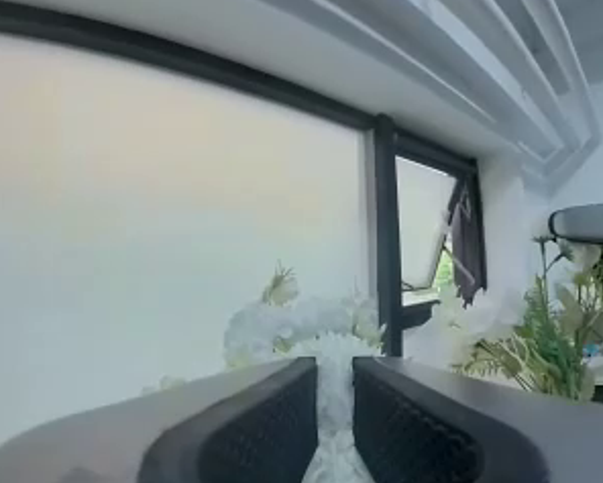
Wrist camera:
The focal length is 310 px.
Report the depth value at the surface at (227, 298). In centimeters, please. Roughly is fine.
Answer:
about 91 cm
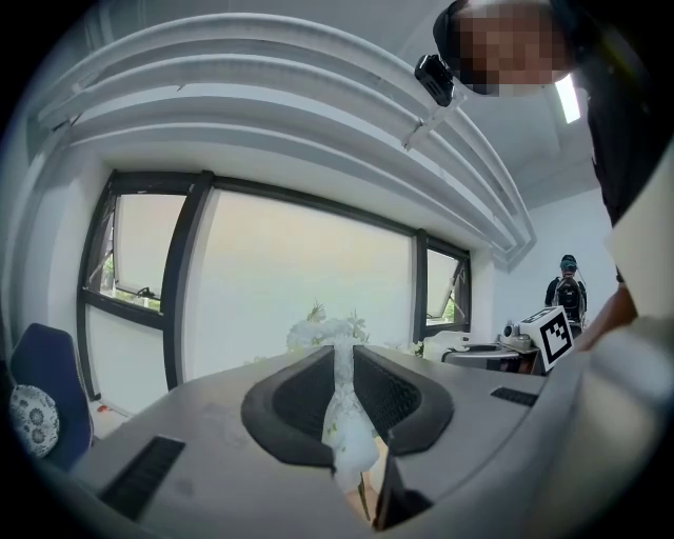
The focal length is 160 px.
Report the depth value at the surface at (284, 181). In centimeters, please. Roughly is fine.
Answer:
about 83 cm
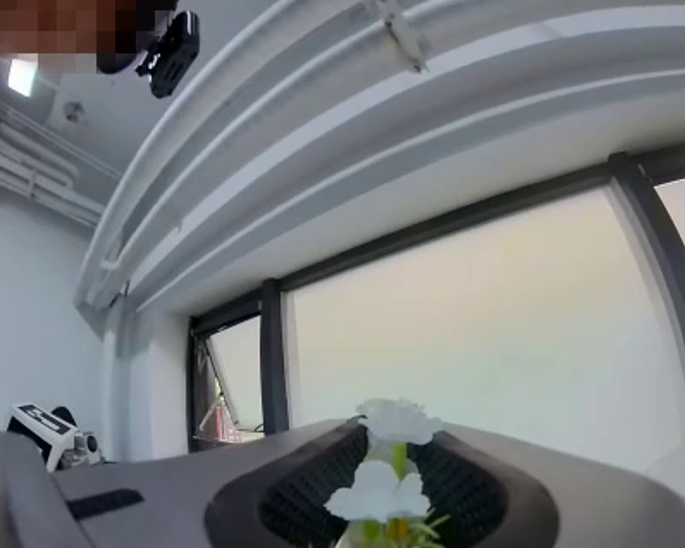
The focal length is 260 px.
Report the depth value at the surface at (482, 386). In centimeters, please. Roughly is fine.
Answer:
about 73 cm
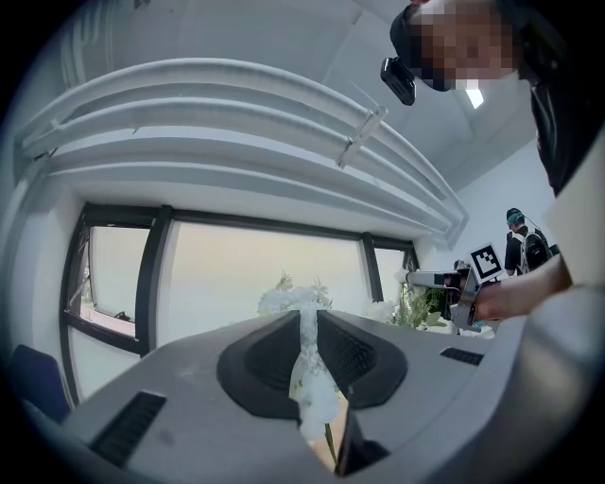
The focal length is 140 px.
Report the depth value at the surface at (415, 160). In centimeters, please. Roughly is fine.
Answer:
about 73 cm
